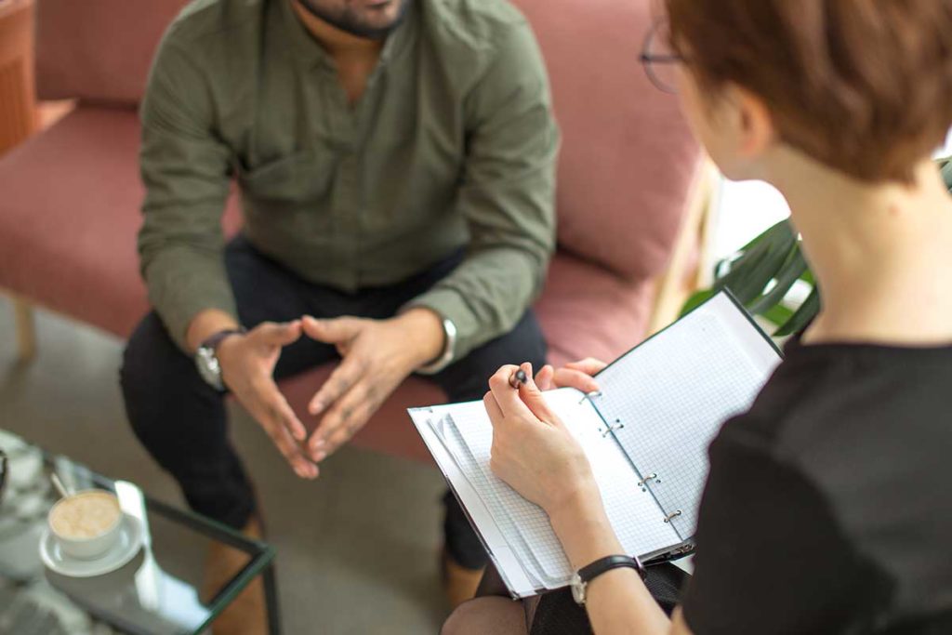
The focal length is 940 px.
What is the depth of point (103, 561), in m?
1.212
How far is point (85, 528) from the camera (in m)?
1.179
